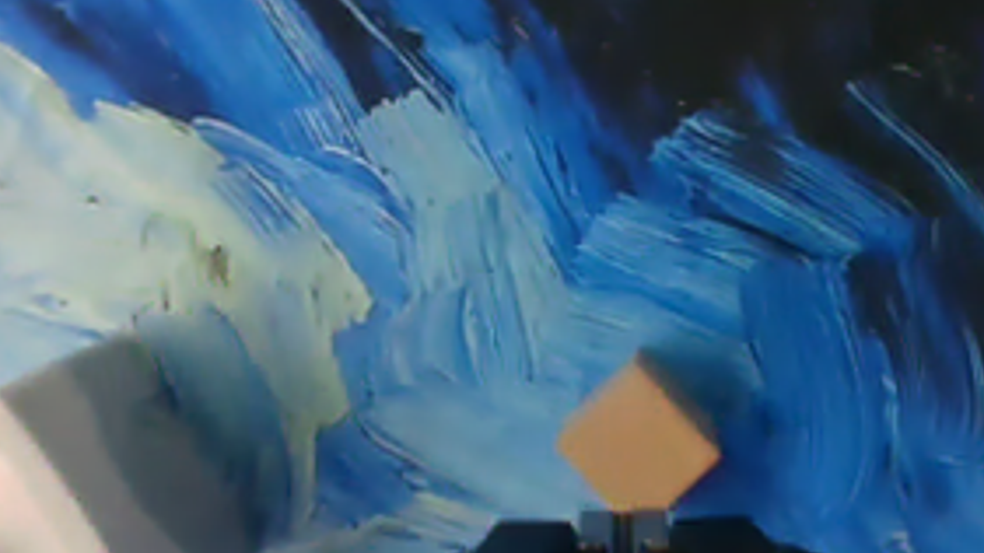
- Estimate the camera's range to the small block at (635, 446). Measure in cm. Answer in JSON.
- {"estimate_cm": 38.3}
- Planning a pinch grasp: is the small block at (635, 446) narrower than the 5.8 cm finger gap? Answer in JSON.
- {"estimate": true}
